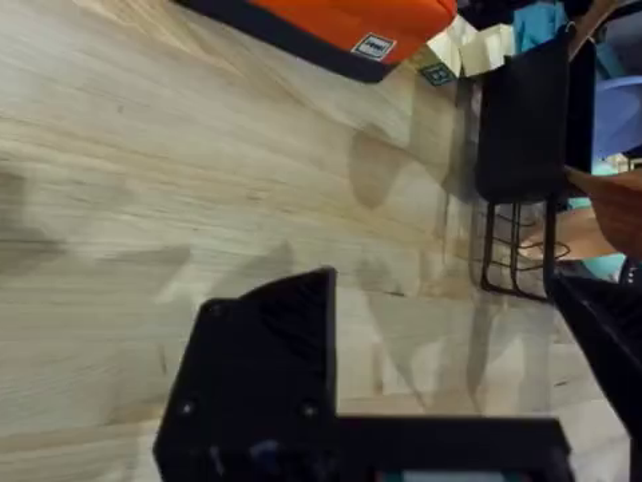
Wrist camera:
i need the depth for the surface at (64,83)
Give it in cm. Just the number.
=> 27.1
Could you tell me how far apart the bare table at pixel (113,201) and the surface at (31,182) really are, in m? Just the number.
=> 0.041
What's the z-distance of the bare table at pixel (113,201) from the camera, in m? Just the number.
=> 0.285
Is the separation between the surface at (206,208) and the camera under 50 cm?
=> yes
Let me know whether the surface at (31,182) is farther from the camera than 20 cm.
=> yes
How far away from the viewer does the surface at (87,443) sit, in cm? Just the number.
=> 26.9
